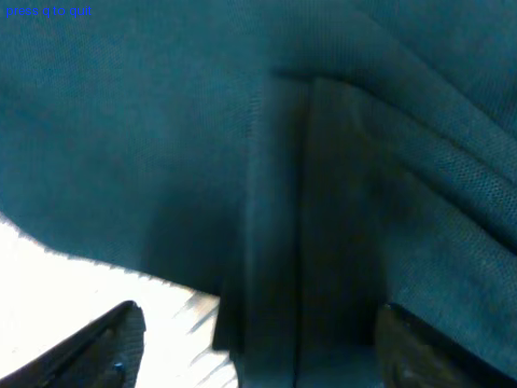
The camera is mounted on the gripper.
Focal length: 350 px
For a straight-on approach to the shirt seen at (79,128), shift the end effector 6 centimetres left and 4 centimetres up.
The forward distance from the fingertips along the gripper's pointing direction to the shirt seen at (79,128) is 4 centimetres.
